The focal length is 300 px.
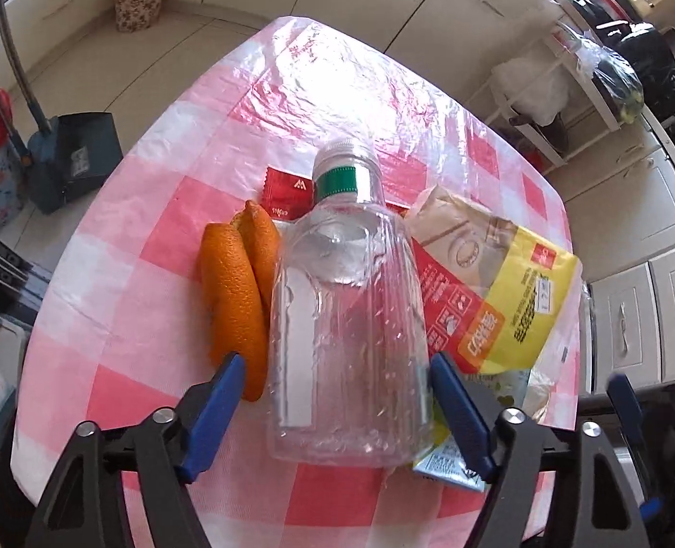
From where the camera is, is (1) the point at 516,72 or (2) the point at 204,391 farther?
(1) the point at 516,72

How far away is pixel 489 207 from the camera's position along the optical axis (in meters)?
0.260

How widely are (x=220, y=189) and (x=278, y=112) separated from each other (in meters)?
0.078

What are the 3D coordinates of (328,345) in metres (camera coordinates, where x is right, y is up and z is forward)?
(-0.003, -0.025, 0.101)

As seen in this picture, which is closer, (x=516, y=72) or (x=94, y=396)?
(x=94, y=396)

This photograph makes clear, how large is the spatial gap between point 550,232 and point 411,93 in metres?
0.250

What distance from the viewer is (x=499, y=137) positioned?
33.2cm

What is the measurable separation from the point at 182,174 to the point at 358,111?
0.494ft

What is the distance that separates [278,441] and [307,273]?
0.063m

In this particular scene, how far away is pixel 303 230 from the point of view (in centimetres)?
12.1

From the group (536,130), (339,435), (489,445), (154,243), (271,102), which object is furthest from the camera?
(536,130)

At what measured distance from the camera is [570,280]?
0.129 meters

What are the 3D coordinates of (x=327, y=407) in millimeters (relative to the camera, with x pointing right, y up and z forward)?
(-3, -45, 93)

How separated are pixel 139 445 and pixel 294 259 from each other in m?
0.086

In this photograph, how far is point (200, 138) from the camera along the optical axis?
152mm

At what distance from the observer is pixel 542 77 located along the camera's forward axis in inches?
21.37

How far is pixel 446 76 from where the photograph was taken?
2.774 feet

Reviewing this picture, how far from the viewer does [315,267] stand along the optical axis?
112 mm

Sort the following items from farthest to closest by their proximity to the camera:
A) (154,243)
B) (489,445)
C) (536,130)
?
1. (536,130)
2. (154,243)
3. (489,445)

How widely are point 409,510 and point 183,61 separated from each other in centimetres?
111.2

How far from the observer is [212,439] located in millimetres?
73

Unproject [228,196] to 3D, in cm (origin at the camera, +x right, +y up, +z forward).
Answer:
(-5.9, 4.2, 15.0)

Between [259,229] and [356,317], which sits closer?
[356,317]
